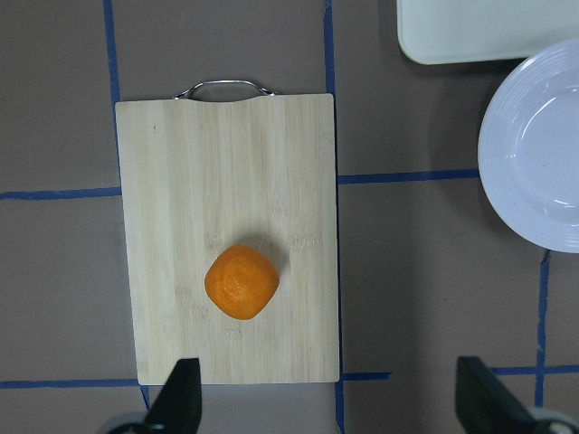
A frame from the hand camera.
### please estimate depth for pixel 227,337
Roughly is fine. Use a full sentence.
The distance from the camera to pixel 227,337 is 488 millimeters.

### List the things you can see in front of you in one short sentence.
I can see an orange fruit on a light wooden cutting board with a metal handle, a white plate, part of a white tray-like item, and my dark gripper fingers, all over a grey tiled surface with blue lines.

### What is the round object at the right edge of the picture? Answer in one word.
Plate

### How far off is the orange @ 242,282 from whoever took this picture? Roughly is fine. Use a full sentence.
From where the picture was taken, the orange @ 242,282 is about 417 millimeters away.

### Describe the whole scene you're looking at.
I'm looking down at a grey tiled surface crossed by blue lines. A light wooden board with a metal handle lies left of centre with a single orange fruit on it, while a white plate and a white tray-like item are partly visible on the right and at the top right. My dark gripper fingers show at the bottom of the view, and they aren't holding anything.

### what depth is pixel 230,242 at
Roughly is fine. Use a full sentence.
The z-distance from the camera to pixel 230,242 is 469 millimeters.

